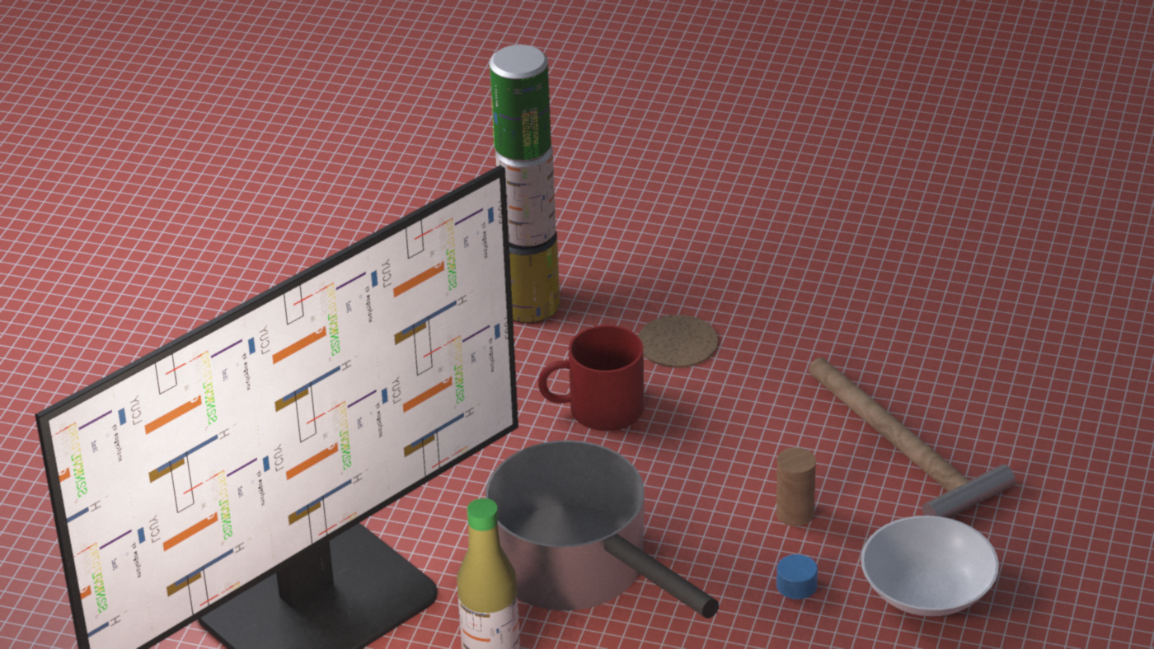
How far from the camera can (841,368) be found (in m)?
3.466

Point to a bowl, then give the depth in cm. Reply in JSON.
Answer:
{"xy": [929, 565], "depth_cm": 319.7}

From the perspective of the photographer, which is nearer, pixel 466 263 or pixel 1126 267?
pixel 466 263

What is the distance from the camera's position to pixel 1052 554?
10.537ft

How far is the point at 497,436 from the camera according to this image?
3251 millimetres

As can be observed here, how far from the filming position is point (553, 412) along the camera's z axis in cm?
341.8

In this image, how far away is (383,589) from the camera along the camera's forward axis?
10.442 feet

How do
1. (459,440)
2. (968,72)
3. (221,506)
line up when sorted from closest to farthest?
1. (221,506)
2. (459,440)
3. (968,72)

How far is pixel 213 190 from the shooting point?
148.55 inches

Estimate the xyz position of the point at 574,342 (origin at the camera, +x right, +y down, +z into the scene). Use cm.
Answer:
(-0.2, 2.0, 338.6)

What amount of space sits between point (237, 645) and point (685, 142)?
1.034 meters

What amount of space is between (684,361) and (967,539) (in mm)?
450

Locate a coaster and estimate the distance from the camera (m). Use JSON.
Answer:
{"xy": [678, 341], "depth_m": 3.506}

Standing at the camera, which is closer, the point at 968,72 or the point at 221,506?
the point at 221,506

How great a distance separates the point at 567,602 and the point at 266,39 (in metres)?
1.193

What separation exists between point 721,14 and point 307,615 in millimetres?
1263

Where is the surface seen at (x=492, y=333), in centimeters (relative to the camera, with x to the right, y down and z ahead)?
(-9.0, 0.9, 315.9)

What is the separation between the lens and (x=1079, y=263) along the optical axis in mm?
3608

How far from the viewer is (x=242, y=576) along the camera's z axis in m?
3.065
